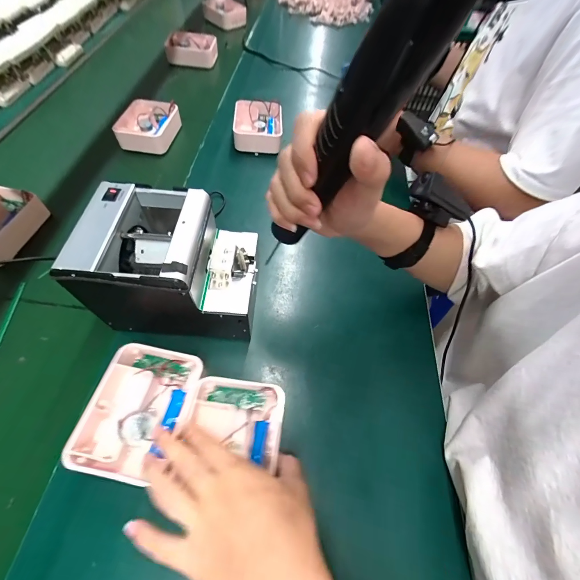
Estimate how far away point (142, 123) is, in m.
0.575
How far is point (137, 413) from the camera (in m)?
0.297
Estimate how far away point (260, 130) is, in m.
0.575
